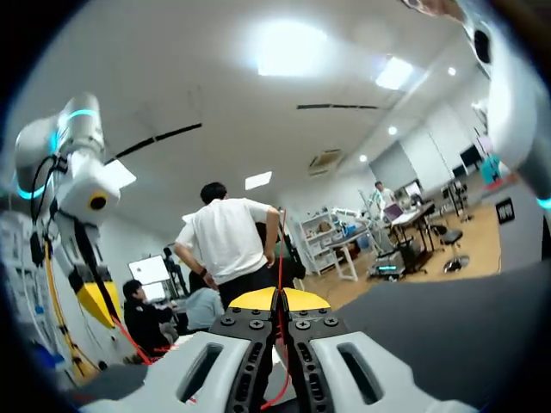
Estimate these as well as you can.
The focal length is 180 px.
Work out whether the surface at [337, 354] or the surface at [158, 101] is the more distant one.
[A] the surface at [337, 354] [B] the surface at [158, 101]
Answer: [B] the surface at [158, 101]
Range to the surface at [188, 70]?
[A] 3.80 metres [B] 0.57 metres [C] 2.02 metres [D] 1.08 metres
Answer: [D] 1.08 metres
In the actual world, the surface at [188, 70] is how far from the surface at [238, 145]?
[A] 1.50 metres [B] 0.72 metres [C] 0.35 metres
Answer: [A] 1.50 metres
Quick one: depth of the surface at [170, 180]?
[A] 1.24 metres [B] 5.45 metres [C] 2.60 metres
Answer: [C] 2.60 metres
